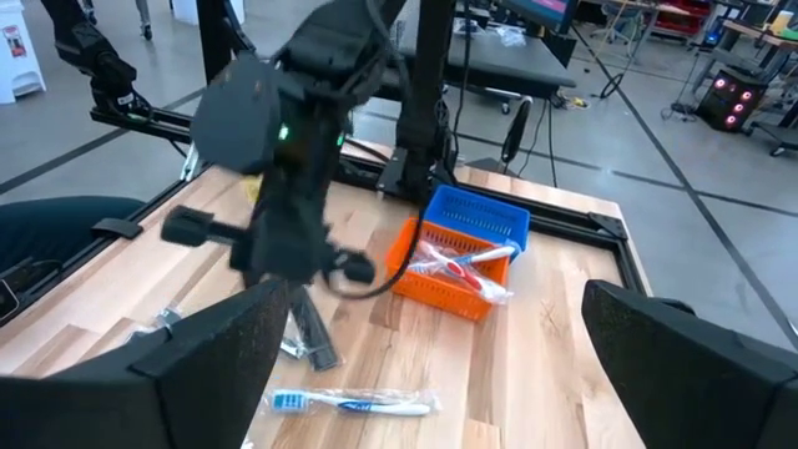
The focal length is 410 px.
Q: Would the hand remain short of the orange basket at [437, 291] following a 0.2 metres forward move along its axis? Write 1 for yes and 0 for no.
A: 1
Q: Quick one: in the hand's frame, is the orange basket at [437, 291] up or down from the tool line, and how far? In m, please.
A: 0.202 down
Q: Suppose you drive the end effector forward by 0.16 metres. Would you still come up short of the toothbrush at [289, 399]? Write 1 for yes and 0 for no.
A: 1
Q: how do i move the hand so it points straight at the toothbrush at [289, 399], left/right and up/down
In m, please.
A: 0.120 to the left and 0.248 down
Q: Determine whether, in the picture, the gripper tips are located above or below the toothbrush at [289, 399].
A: above
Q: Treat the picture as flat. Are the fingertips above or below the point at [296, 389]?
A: above
